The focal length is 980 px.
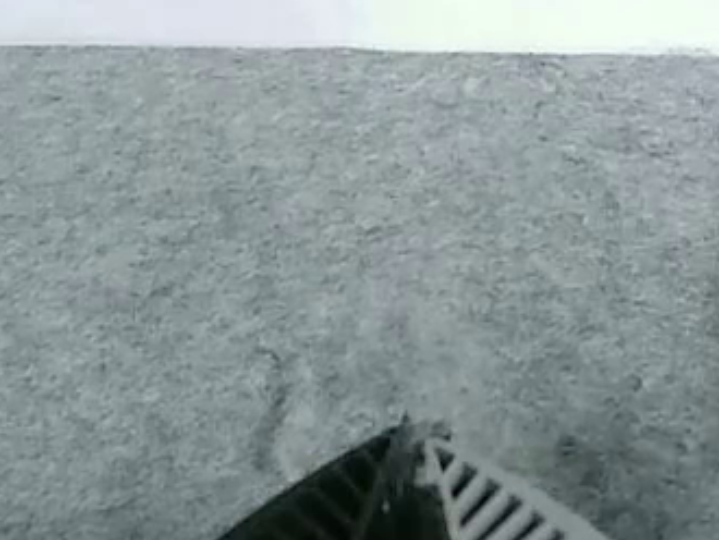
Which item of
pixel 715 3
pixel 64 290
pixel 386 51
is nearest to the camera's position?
pixel 64 290

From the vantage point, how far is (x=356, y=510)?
4.66 inches

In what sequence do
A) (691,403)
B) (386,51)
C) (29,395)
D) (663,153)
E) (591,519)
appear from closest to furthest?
(591,519) → (691,403) → (29,395) → (663,153) → (386,51)

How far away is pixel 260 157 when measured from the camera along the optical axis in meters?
0.363

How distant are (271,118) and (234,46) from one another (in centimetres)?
6.7

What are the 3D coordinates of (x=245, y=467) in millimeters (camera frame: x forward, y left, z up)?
(253, 29, -51)

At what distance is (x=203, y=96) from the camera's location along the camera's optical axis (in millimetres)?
401

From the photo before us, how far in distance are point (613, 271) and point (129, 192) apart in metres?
0.170

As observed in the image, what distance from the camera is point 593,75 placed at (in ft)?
1.278

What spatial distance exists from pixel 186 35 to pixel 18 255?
0.479ft

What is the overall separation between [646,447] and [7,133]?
0.893ft

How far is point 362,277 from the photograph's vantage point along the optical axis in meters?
0.307

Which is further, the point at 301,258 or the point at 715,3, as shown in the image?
the point at 715,3

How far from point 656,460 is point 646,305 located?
5.9 centimetres

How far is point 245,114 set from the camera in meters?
0.387

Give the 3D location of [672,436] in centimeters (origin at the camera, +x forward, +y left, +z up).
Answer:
(24.6, -8.1, -4.3)

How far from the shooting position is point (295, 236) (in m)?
0.327

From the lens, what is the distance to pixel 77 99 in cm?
40.8

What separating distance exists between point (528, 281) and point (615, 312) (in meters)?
0.029

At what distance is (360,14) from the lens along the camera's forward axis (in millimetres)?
413

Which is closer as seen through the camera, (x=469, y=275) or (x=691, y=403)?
(x=691, y=403)

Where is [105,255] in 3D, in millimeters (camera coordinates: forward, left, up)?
(328, 82, 4)
